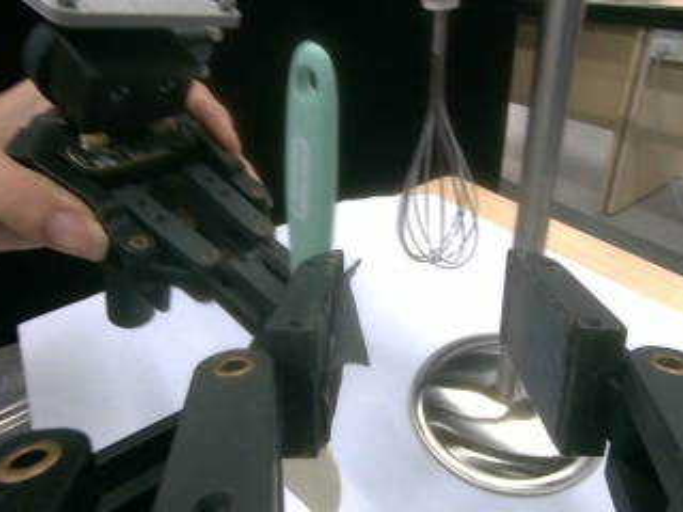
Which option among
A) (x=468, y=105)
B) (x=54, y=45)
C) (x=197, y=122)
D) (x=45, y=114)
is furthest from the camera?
(x=468, y=105)

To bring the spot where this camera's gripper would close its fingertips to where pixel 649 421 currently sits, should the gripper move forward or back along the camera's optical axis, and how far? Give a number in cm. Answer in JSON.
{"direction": "back", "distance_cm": 5.4}

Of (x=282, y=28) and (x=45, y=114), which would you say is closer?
(x=45, y=114)

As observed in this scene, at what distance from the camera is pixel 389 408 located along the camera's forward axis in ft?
1.138

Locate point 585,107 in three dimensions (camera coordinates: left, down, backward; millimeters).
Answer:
(-866, -526, -1564)

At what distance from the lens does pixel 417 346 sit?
1.289ft

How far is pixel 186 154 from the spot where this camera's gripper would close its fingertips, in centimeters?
13.0

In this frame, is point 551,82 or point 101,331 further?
point 101,331

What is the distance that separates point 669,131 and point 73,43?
5.895 ft

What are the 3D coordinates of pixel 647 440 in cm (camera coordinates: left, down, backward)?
(-4.0, 2.4, -5.7)

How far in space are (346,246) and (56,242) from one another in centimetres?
36.9

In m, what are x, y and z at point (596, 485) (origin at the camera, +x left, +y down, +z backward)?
(-0.164, 0.148, -0.283)

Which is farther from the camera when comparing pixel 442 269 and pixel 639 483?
pixel 442 269

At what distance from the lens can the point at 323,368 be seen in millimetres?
76

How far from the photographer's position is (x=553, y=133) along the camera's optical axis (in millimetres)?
223

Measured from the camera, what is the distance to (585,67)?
1.510m

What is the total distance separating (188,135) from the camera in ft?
0.661

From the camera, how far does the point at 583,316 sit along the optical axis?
0.229 ft

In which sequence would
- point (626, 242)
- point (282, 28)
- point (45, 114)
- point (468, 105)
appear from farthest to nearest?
point (626, 242), point (468, 105), point (282, 28), point (45, 114)

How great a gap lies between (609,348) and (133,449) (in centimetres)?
7.1

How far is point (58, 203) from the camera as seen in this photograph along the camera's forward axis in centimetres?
16.9

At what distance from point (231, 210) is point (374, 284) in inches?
11.38

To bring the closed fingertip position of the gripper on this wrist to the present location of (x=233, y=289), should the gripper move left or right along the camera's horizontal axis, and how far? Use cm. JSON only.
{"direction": "left", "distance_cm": 5.7}

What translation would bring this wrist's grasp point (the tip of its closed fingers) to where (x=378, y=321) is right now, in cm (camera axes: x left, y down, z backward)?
(-1.6, 5.3, -31.2)

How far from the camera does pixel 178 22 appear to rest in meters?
0.165

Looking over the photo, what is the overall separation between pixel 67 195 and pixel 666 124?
1.802 metres

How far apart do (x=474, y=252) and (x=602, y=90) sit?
1.373 m
